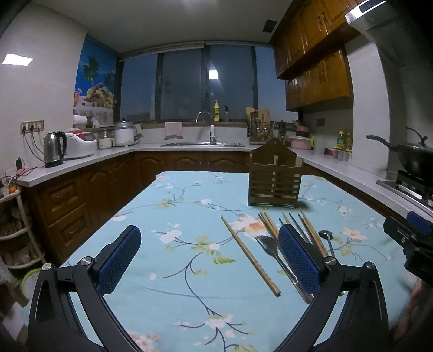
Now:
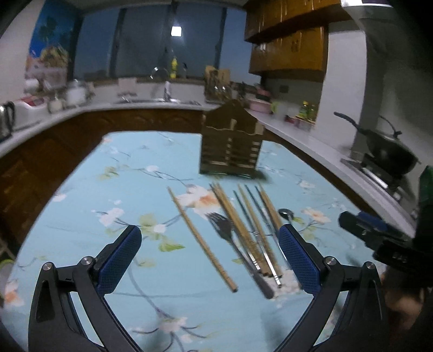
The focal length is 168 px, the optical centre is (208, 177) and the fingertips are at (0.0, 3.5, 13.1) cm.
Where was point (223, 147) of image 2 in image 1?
[268, 181]
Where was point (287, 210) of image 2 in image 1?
[326, 231]
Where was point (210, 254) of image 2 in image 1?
[258, 266]
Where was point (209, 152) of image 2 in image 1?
[256, 186]
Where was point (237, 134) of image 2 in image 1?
[280, 168]
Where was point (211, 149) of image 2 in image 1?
[258, 183]
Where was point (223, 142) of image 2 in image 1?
[268, 176]
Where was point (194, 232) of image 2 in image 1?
[244, 250]
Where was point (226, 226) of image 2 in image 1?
[272, 246]
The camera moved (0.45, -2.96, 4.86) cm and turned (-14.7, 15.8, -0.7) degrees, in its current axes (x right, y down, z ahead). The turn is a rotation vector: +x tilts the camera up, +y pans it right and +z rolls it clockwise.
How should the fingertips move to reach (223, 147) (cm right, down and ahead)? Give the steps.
Same point in image 1: (268, 181)
Lens distortion: too large to triangulate
Depth by eye ≈ 36.7 cm
Right of the camera ≈ 3.2 cm
Down from the camera ≈ -6.7 cm
Offset = (right, down, depth) - fingertips = (3.2, -6.7, 36.7) - (0.0, 3.5, 13.1) = (3.2, -10.2, 23.6) cm
If I closed now, would that point be between the fingertips? no
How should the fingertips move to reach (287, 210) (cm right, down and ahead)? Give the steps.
Same point in image 1: (326, 231)
Lens distortion: too large to triangulate
Depth by eye ≈ 30.3 cm
Right of the camera ≈ 15.6 cm
Down from the camera ≈ 6.5 cm
Offset = (right, down, depth) - fingertips = (15.6, 6.5, 30.3) - (0.0, 3.5, 13.1) = (15.6, 3.0, 17.2) cm
If I closed now, would that point be between the fingertips? no
